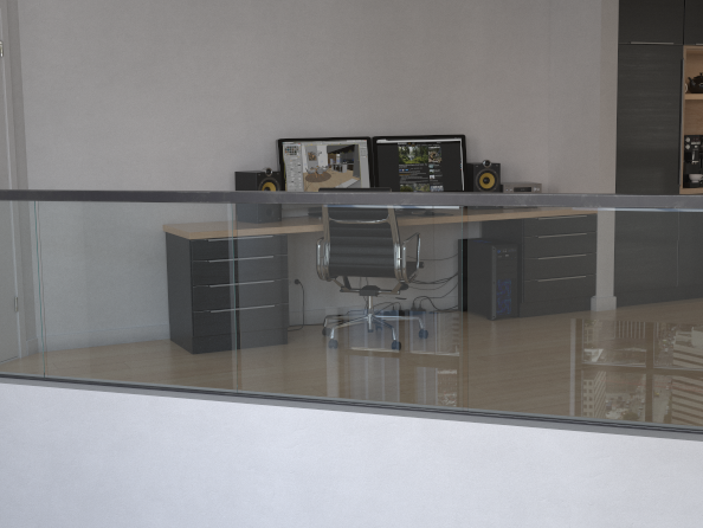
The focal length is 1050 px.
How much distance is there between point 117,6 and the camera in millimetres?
6484

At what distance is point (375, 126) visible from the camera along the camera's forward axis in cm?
734

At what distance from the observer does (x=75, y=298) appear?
15.8ft

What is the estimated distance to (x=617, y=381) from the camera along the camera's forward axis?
13.3 ft

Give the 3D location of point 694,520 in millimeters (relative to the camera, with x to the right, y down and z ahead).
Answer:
(1275, 953, 3916)

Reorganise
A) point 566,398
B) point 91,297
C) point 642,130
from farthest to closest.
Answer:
point 642,130 → point 91,297 → point 566,398

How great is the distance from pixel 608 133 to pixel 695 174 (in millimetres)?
1005

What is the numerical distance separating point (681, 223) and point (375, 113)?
12.2 feet

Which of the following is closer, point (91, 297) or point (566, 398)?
point (566, 398)

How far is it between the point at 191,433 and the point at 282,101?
305 cm

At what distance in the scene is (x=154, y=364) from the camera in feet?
15.5

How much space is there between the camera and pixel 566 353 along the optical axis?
4096 millimetres

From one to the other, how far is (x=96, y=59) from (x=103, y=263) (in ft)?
7.13

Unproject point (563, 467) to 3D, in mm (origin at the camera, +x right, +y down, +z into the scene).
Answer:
(819, 783, 4056)

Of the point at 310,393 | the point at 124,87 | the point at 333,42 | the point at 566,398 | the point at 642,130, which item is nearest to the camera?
the point at 566,398

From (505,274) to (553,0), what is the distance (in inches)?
168

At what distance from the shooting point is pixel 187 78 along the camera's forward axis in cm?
673

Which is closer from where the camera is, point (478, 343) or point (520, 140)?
point (478, 343)

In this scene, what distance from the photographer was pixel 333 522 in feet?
14.5

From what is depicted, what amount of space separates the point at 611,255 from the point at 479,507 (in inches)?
44.4

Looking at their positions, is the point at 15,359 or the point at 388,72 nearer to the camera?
the point at 15,359

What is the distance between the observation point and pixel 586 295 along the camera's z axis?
4040 millimetres

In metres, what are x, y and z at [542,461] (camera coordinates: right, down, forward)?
(0.74, 0.76, 4.08)
